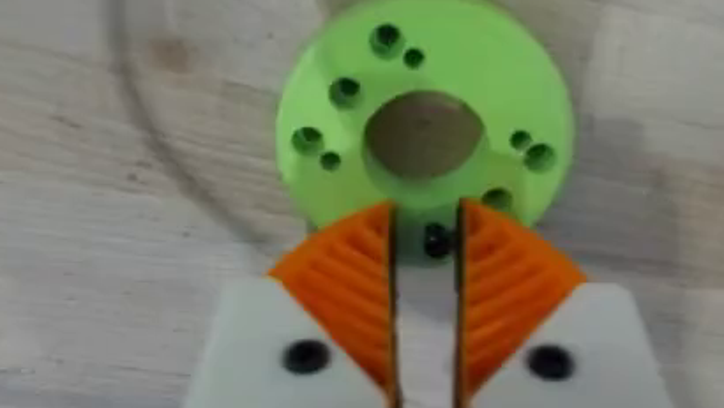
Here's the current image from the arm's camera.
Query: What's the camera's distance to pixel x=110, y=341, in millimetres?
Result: 262
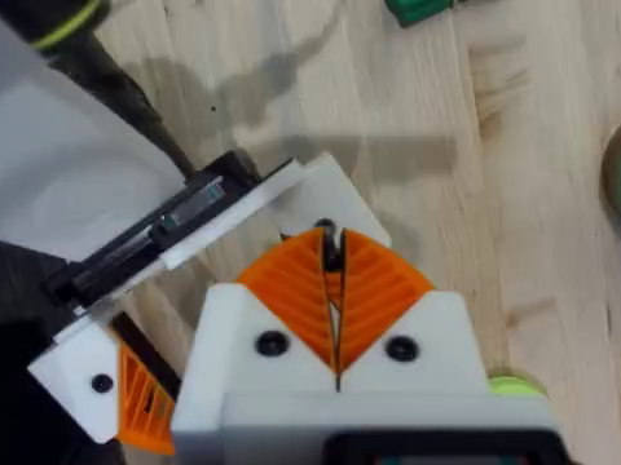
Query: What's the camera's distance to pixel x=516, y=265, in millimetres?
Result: 401
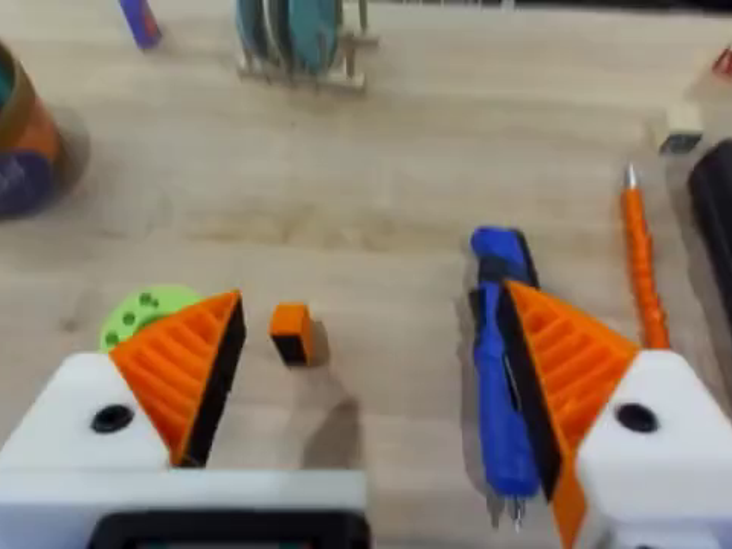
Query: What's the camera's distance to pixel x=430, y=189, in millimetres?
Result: 499
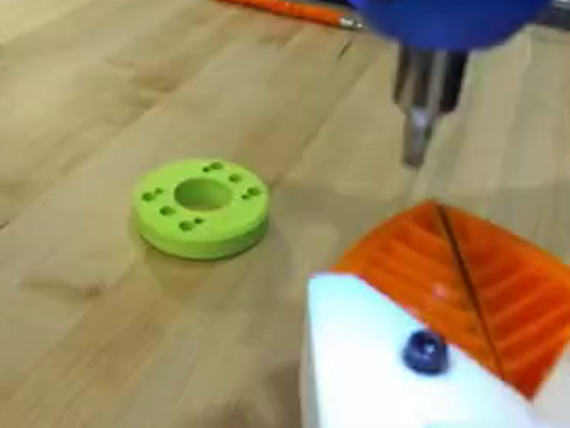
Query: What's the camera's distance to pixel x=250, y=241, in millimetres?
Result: 423
